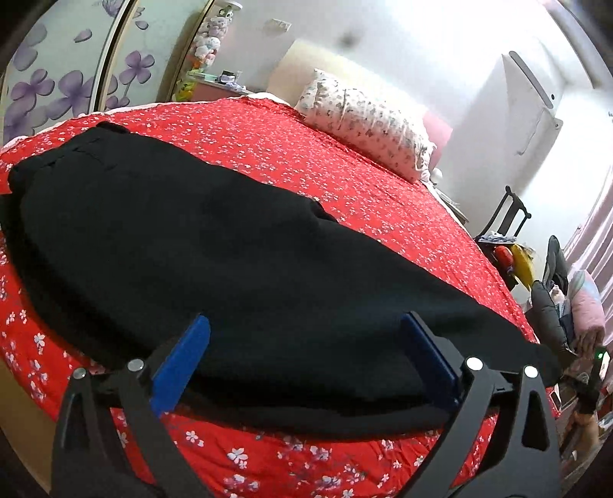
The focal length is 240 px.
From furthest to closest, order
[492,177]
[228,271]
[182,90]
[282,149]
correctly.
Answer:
1. [492,177]
2. [182,90]
3. [282,149]
4. [228,271]

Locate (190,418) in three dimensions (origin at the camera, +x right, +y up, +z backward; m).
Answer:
(-0.062, -0.091, -0.093)

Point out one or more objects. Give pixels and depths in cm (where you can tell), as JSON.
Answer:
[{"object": "red flowered bedspread", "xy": [345, 180]}, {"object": "flowered pillow", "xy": [364, 119], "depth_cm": 104.7}]

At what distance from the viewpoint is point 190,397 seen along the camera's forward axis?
0.101 m

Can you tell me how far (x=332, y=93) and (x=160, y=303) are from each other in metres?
1.301

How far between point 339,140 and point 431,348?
120.7 cm

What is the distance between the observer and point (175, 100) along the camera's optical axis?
1482 mm

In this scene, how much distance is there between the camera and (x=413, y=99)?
1532mm

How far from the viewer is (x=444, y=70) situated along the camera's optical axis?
52.35 inches

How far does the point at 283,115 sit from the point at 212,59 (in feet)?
3.881

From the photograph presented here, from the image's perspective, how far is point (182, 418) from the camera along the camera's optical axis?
90 millimetres

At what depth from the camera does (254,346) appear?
0.416ft

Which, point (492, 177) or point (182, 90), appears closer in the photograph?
point (182, 90)

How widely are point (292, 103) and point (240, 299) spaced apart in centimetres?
182.9

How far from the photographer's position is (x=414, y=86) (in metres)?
1.470

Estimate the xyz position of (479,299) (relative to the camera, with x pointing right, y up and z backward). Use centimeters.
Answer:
(42.4, -11.8, -45.0)

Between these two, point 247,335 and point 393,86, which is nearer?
point 247,335

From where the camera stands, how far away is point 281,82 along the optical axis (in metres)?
1.484
